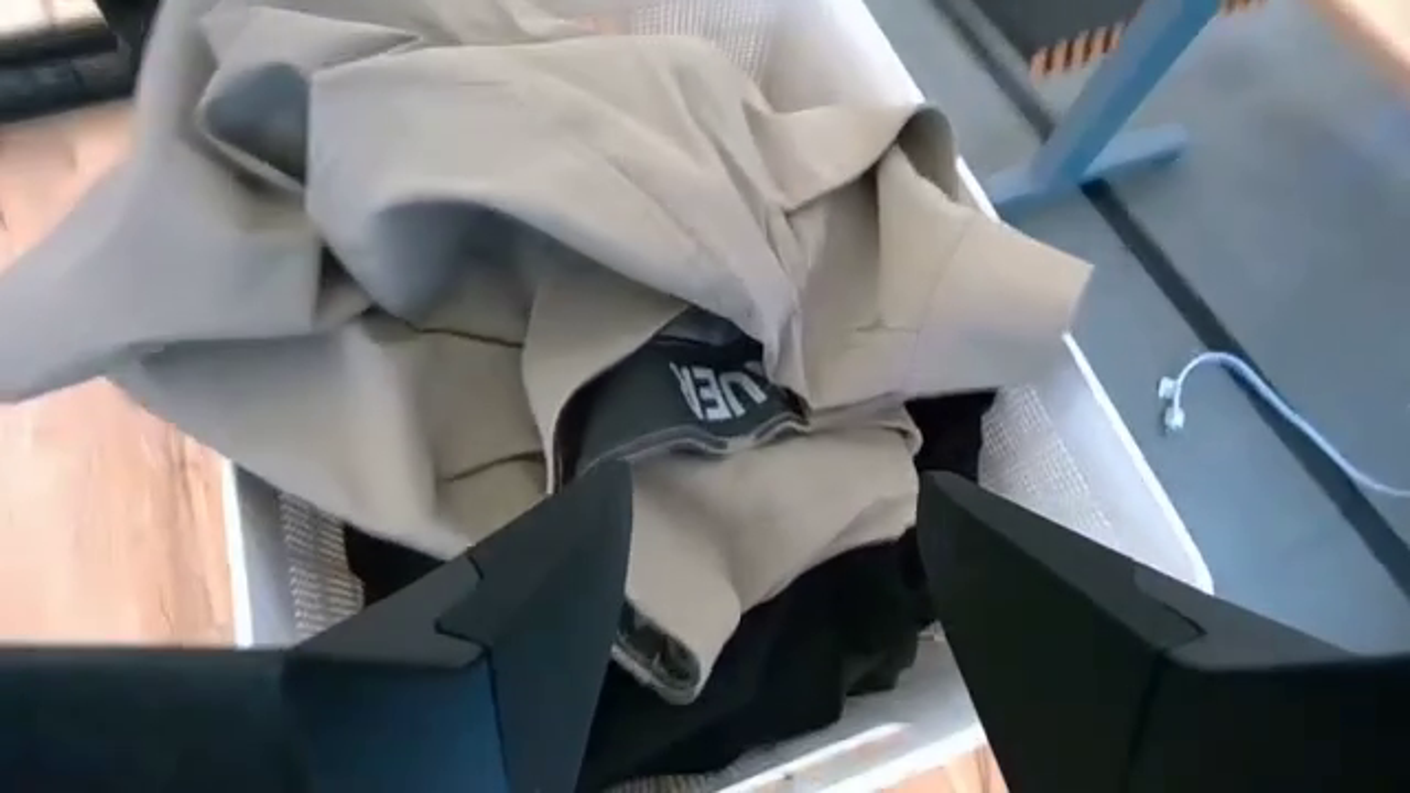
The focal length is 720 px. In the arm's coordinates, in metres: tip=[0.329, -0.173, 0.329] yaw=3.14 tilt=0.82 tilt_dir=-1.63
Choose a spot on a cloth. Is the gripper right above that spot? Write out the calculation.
Cloth: pixel (443, 190)
Going straight down, the gripper lands at: (689, 692)
Offset right in the image ~ -0.079 m
Offset up in the image ~ 0.104 m
Image right, in the arm's axes = (cos(yaw), sin(yaw)) = (cos(3.14), sin(3.14)) = (-1.000, 0.002)
Image up, in the arm's axes = (-sin(yaw), cos(yaw)) = (-0.002, -1.000)
Move = offset right * image right + offset up * image up = -0.079 * (-1.000, 0.002) + 0.104 * (-0.002, -1.000) = (0.079, -0.104) m
Goal = tip + move = (0.329, -0.173) + (0.079, -0.104) = (0.408, -0.277) m
Length of the move = sqrt(0.079**2 + (-0.104)**2) = 0.131 m
Lined up (within 0.02 m)? 0.131 >= 0.02, so no
